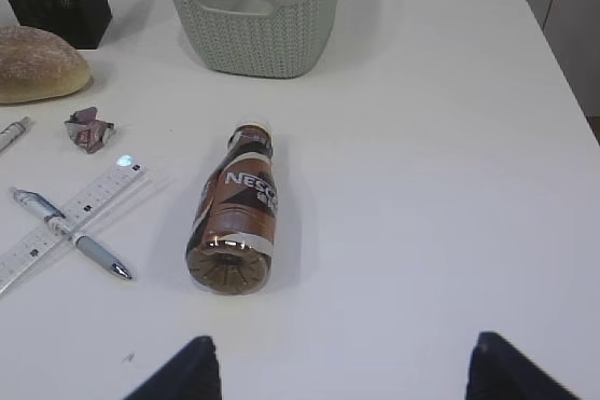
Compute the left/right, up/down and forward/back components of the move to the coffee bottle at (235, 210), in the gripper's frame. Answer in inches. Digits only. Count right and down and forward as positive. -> (-2.7, 2.3, 9.3)
